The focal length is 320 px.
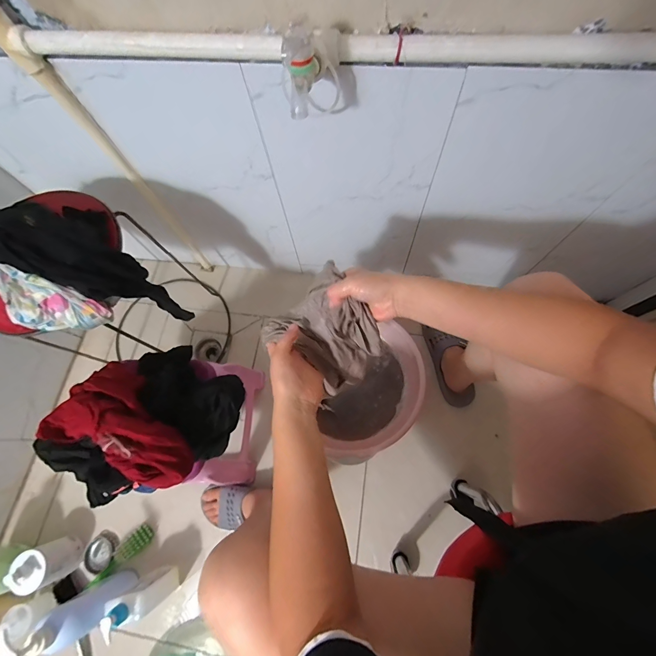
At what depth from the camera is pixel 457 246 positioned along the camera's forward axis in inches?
30.93

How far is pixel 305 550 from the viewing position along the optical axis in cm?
31.5

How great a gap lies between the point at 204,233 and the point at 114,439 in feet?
1.997

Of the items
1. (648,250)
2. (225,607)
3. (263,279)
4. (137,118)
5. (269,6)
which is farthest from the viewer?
(263,279)

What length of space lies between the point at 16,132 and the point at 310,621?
3.177ft

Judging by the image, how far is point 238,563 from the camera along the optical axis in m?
0.358

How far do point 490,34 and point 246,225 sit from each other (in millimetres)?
601

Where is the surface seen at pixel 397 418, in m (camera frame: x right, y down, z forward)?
(0.173, 0.226, 0.796)

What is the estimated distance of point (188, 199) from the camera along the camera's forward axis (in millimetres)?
756

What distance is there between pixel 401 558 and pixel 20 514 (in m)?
1.011

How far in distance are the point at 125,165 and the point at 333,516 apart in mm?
762

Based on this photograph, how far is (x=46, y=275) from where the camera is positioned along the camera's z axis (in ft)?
1.571

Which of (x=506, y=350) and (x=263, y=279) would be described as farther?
(x=263, y=279)

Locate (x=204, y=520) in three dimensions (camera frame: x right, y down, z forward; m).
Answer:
(-0.324, 0.504, 0.834)

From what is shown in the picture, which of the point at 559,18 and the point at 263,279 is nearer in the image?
the point at 559,18

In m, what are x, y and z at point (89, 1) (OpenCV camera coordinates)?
(-0.303, -0.415, 0.405)

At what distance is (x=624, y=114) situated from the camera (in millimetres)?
461

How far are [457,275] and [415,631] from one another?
744mm

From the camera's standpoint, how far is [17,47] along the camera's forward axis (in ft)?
1.421

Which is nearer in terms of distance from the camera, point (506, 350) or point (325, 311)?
point (506, 350)

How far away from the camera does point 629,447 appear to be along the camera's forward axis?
0.348 m

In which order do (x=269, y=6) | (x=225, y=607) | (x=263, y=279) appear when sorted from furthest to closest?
1. (x=263, y=279)
2. (x=269, y=6)
3. (x=225, y=607)

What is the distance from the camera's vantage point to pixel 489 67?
0.394 meters
